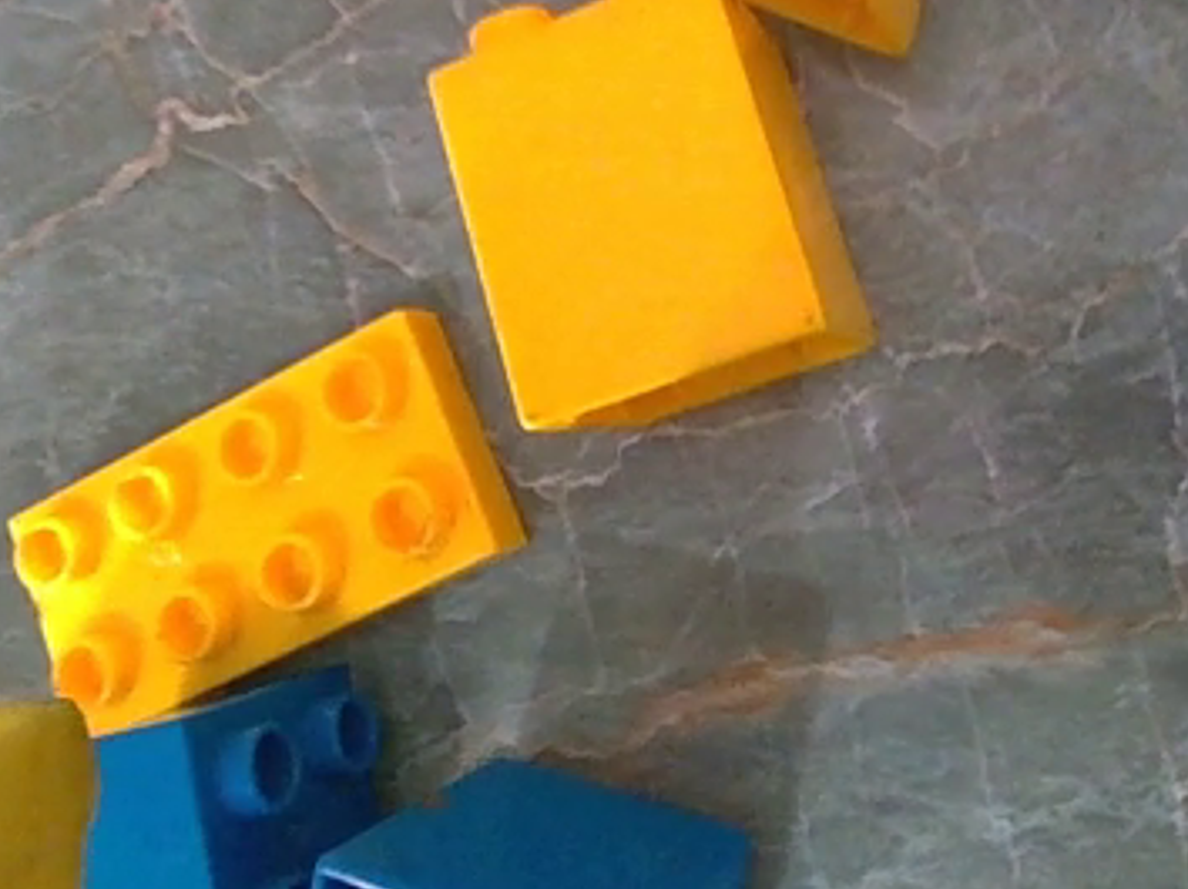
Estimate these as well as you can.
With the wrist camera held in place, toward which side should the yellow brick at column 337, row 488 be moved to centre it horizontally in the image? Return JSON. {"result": "right"}
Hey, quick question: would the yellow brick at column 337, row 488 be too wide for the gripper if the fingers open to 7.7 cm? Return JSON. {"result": false}
